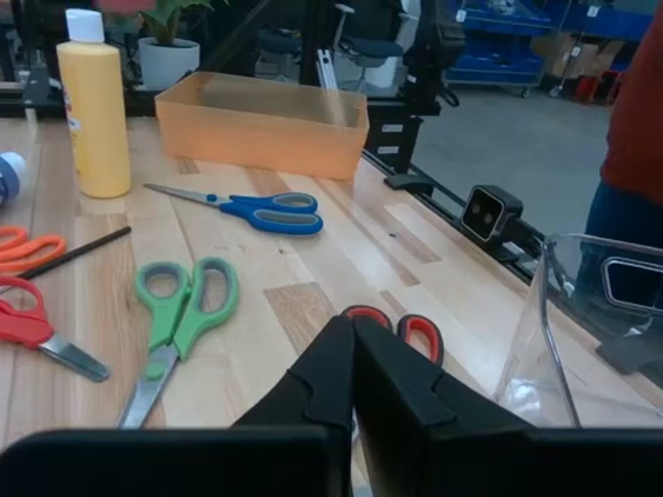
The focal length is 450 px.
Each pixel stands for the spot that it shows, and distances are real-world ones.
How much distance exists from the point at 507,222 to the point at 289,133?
249 mm

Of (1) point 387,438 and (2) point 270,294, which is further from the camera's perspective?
(2) point 270,294

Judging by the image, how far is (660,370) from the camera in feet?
1.042

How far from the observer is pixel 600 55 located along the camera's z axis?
15.246 ft

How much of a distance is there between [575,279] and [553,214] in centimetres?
248.6

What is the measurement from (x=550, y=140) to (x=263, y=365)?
161.48 inches

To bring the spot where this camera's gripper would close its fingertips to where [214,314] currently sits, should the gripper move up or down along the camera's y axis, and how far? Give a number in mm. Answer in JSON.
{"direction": "down", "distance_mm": 25}

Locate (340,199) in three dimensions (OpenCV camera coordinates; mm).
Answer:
(10, -55, 510)

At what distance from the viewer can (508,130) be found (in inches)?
151.51

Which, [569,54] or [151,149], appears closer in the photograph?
[151,149]

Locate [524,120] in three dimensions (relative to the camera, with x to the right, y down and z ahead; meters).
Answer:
(1.797, -1.193, 4.245)

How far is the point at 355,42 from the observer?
3.487 m

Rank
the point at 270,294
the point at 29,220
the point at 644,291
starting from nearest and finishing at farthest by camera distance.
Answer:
1. the point at 644,291
2. the point at 270,294
3. the point at 29,220

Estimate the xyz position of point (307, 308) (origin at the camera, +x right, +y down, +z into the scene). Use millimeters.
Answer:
(-19, 45, 338)

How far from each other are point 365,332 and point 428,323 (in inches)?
9.65

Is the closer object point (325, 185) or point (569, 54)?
point (325, 185)

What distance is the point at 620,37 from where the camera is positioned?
4447mm

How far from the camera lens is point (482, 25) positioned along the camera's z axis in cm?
440.8

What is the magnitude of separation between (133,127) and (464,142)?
10.319ft

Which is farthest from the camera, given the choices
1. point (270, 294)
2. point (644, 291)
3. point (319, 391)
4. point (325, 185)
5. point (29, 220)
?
point (325, 185)

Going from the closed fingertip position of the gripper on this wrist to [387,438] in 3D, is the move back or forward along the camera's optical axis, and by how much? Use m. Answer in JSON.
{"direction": "back", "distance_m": 0.036}

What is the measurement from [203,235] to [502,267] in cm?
28.2

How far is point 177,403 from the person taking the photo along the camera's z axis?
25.0 cm

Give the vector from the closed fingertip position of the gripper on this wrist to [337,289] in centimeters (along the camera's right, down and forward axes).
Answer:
(-0.1, 1.3, 25.5)

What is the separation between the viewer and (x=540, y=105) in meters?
4.835

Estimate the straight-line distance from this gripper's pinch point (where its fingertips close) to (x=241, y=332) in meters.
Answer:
0.212

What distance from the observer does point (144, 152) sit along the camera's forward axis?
549 mm
